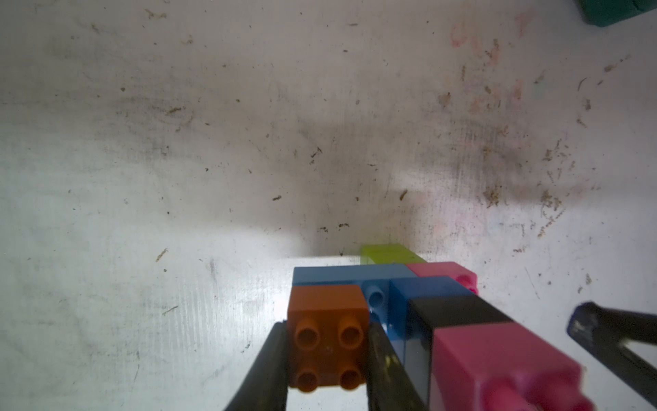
1. Measure the width of the orange brick from the image. Use cm. No need to be exact. Digits only.
3
2. What depth does the camera see the orange brick at in cm? No need to be exact. Digits only.
9
